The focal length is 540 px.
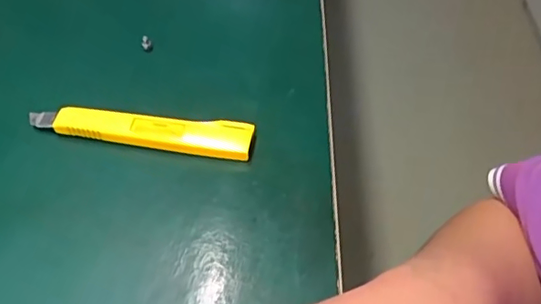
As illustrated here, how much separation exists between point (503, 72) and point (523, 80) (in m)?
0.05

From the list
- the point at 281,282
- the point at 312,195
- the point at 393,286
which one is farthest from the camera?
the point at 312,195

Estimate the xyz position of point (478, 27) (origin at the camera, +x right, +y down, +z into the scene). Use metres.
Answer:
(0.495, -0.296, 1.283)

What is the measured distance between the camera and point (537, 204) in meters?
0.31

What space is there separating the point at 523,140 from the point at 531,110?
11.4 centimetres

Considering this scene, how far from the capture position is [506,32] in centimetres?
133.4

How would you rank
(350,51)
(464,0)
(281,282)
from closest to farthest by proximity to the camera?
(281,282), (464,0), (350,51)

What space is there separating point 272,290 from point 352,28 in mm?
1168

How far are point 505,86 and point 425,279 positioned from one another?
1.31 metres

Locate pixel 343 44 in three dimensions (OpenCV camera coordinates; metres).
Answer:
(0.186, -0.274, 1.368)

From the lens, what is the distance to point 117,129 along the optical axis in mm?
306

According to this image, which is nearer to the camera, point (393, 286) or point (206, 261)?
point (393, 286)

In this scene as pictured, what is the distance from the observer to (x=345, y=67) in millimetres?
1416

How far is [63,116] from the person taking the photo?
1.026 feet

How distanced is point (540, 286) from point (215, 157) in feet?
0.66

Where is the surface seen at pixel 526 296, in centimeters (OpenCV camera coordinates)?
(14.3, 8.1, 30.2)

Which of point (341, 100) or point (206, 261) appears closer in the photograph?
point (206, 261)

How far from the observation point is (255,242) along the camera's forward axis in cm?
26.8

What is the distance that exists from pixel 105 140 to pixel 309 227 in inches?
4.99

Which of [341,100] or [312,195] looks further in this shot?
[341,100]

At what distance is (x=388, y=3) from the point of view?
1245 mm

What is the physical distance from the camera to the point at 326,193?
29.0 cm

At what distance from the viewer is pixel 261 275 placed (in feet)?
0.85
